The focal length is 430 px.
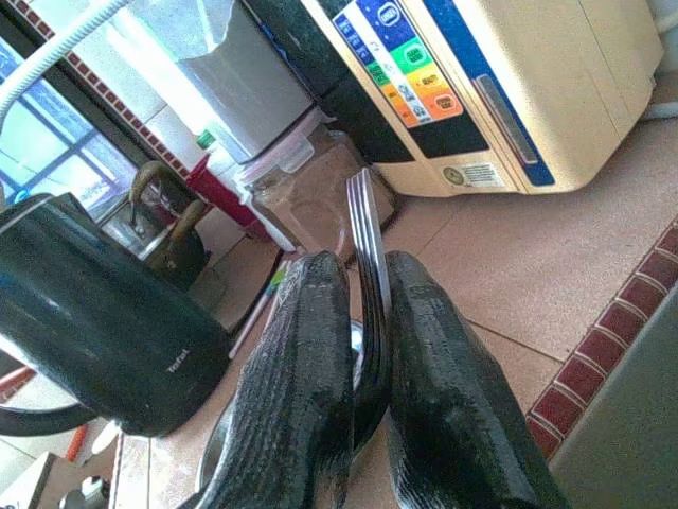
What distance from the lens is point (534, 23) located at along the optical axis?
240mm

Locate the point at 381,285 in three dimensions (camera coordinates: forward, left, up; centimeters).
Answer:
(8.2, -0.9, -0.7)

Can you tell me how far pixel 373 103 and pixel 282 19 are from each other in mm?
110

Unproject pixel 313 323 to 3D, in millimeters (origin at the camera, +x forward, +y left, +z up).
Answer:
(66, 4, -12)

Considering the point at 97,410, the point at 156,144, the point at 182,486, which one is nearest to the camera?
the point at 182,486

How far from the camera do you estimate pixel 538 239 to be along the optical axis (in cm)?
29.7

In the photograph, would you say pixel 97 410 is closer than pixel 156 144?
Yes

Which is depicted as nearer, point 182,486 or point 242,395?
point 242,395

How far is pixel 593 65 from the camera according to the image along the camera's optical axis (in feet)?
0.858

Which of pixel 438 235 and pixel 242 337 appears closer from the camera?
pixel 438 235

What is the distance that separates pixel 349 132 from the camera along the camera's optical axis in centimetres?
42.9

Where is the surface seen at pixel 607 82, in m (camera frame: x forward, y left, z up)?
(0.268, -0.173, 0.106)

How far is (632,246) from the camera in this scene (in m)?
0.244

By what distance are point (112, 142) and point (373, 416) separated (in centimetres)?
87.5

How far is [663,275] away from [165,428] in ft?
1.499

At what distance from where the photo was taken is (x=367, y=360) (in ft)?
0.254

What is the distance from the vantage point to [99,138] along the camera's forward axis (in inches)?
32.56

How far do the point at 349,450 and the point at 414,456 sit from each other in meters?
0.010

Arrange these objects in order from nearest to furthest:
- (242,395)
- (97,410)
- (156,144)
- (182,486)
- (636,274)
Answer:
1. (242,395)
2. (636,274)
3. (182,486)
4. (97,410)
5. (156,144)

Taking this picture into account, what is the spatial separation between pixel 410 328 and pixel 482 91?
23.6 cm

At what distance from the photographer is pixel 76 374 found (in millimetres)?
419

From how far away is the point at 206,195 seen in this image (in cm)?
68.0

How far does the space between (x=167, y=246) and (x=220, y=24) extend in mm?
303
